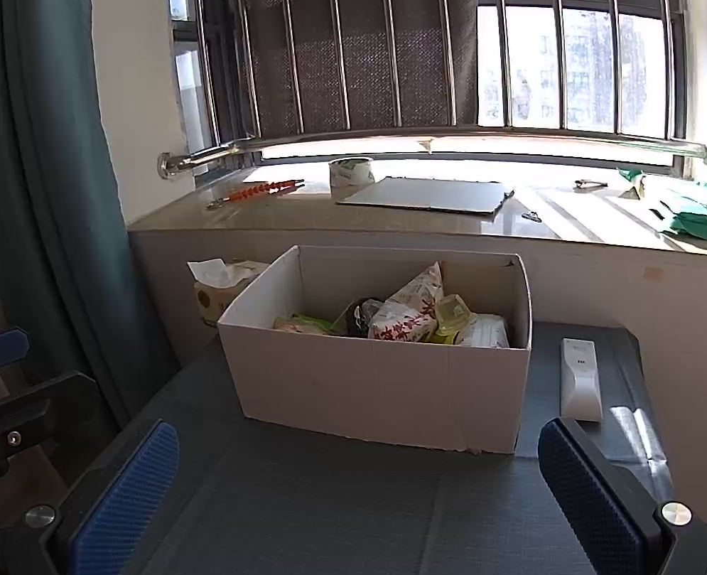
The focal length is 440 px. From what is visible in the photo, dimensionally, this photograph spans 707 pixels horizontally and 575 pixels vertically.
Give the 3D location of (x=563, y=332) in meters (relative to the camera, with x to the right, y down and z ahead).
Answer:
(0.287, 0.060, 0.547)

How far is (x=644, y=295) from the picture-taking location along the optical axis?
0.508 meters

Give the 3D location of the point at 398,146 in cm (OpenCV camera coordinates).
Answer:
(10.9, -34.0, 101.7)

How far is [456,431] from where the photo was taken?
0.375 meters

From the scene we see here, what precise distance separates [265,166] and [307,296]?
73.0cm

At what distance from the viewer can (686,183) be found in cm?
68.6

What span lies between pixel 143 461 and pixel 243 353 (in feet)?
1.078

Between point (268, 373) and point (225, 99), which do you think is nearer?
point (268, 373)

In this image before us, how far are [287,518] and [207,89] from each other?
107.1 centimetres

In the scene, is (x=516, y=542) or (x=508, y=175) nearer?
(x=516, y=542)

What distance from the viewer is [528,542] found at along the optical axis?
0.282m

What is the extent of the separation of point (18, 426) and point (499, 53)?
3.296 feet

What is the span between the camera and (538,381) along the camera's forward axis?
1.509 ft

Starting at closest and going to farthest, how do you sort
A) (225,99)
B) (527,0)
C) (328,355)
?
(328,355) < (527,0) < (225,99)

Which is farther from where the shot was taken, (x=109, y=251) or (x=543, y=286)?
(x=109, y=251)

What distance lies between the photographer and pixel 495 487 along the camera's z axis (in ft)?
1.112

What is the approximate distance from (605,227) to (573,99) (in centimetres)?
42.1

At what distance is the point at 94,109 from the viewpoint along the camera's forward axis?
627 mm

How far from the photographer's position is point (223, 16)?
1.030 m

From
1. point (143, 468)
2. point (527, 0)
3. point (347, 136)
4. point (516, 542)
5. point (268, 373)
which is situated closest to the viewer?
point (143, 468)

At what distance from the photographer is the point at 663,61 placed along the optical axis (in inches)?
28.32

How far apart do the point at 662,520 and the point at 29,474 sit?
1.234 metres

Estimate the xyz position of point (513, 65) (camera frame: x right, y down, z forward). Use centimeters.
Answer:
(34.8, -48.5, 82.3)
